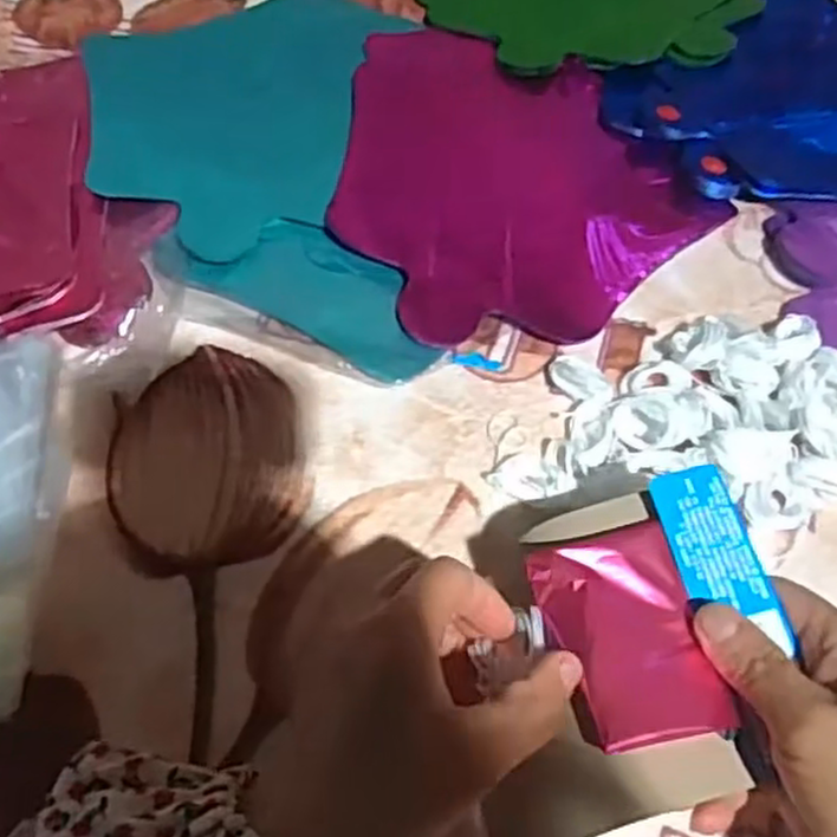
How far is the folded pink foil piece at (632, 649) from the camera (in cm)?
32.4
